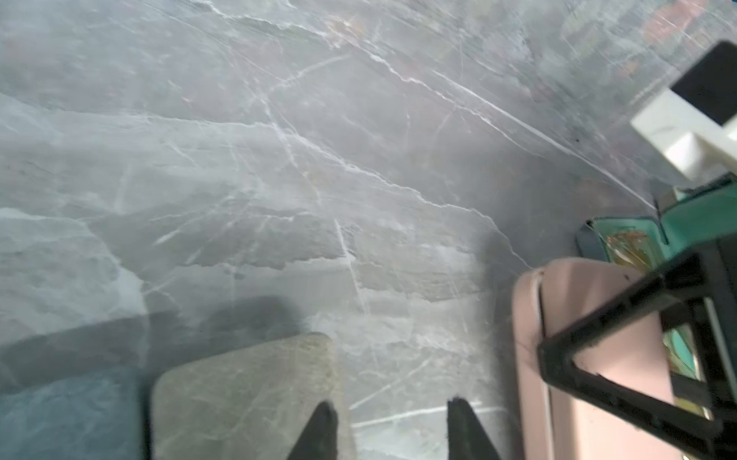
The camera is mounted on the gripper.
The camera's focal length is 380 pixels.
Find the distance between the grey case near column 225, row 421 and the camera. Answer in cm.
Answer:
It's 14.3cm away.
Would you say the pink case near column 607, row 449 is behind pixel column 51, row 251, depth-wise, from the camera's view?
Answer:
No
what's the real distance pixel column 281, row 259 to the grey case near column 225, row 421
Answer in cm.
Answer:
My estimate is 7.6cm.
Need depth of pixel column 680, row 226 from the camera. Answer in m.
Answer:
The camera is 0.240m from pixel column 680, row 226.
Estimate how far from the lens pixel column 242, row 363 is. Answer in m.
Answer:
It's roughly 0.150m from the lens.
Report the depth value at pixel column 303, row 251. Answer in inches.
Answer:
About 8.1in from the camera.
